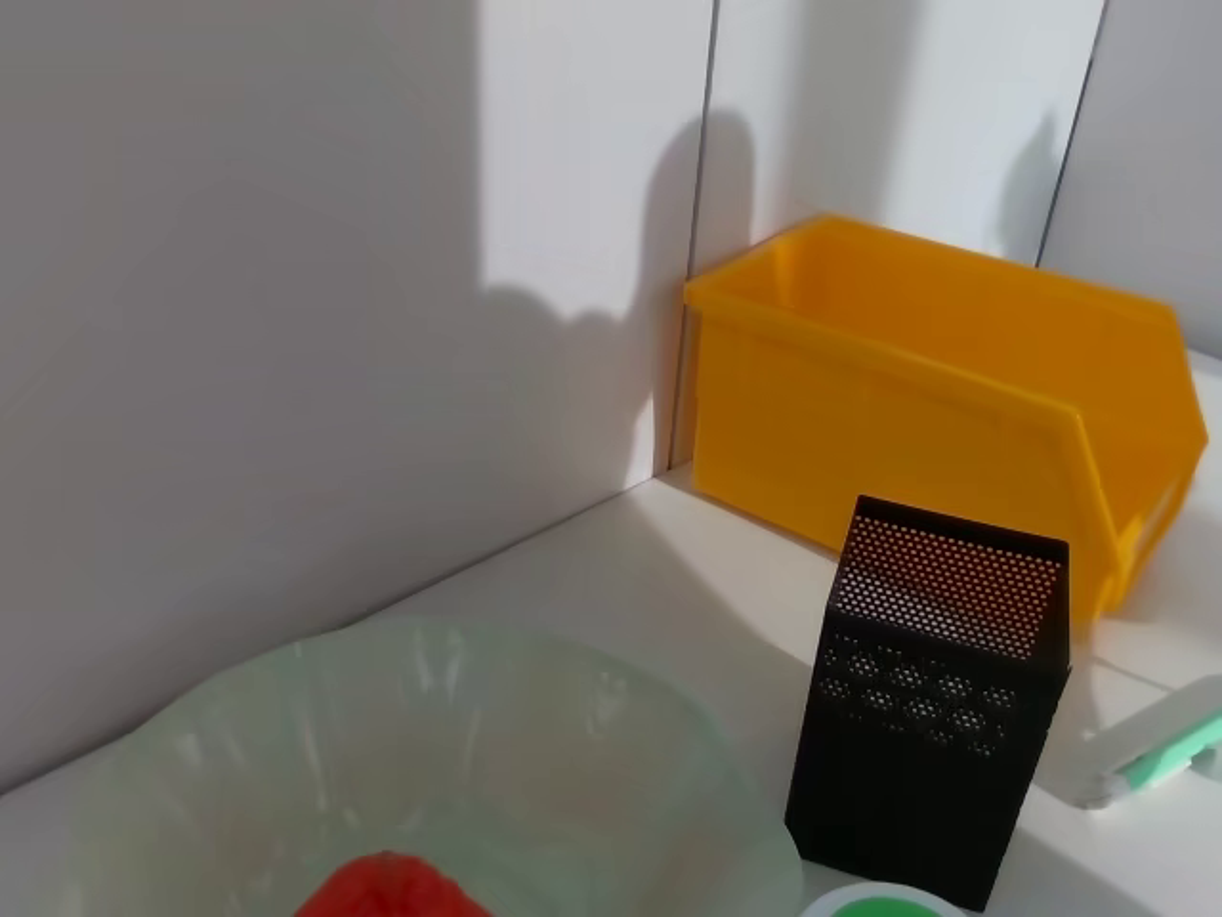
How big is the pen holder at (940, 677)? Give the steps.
Real size: about 12.5 cm
Edges: (892, 881), (974, 523)
Apparent size = sqrt((974 - 892)^2 + (881 - 523)^2) = 367 px
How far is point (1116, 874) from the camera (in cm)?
41.4
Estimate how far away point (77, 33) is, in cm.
31.6
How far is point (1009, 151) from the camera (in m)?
0.77
